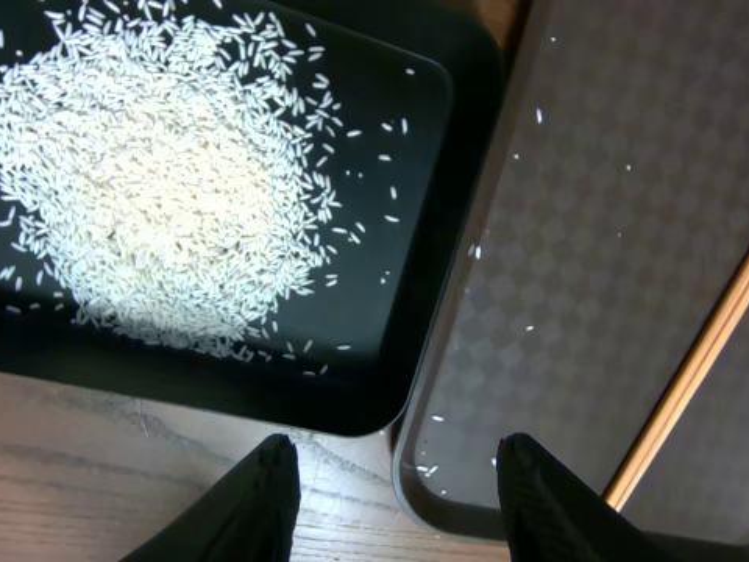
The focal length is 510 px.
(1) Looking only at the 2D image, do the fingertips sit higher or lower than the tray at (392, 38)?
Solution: The fingertips are lower in the 2D image.
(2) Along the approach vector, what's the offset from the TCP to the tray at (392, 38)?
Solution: Close to 18.4 centimeters.
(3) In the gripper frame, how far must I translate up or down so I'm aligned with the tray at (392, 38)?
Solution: You'd move 7.1 centimeters up.
